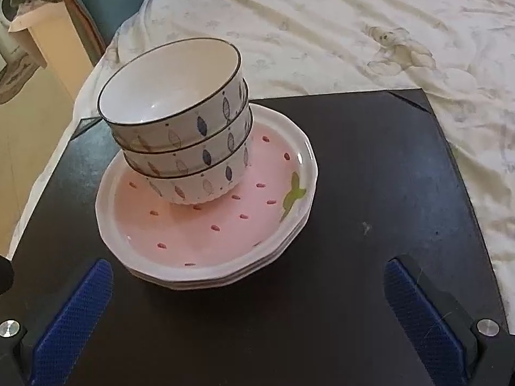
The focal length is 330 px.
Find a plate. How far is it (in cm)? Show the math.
Position in the image: (211, 244)
Opposite edges: (105, 243), (317, 166)
Apparent size = √((317 − 105)² + (243 − 166)²) = 226 px
Real size ≈ 18.4 cm
Distance from the camera = focal length × real size ÷ apparent size = 330 × 18.4 ÷ 226 = 26.9 cm
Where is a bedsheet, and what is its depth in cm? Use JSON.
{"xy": [477, 33], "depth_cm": 41.9}
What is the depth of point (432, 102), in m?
0.353
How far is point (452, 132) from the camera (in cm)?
31.4
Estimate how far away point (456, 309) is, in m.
0.070
